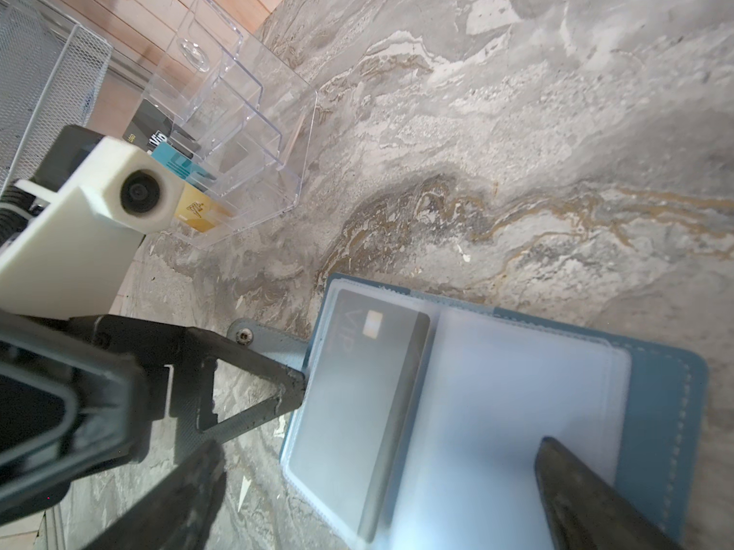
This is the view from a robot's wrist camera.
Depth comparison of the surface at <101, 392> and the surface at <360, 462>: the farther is the surface at <360, 462>.
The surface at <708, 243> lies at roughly 3.4 inches from the camera.
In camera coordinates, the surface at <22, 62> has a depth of 20.1 inches.
